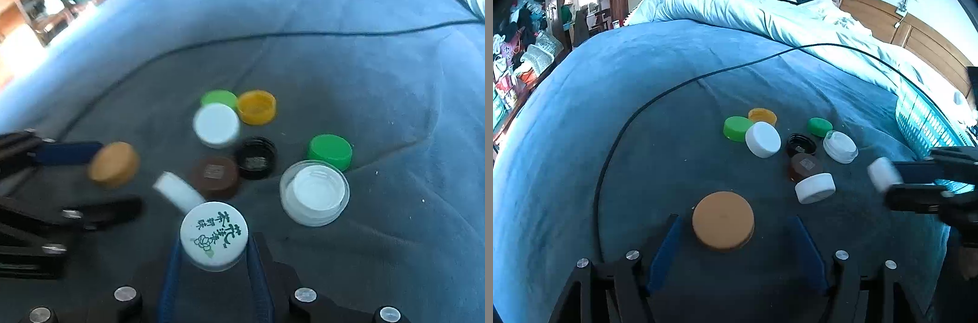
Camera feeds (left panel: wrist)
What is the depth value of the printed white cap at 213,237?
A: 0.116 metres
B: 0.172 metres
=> A
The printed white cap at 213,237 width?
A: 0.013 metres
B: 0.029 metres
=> B
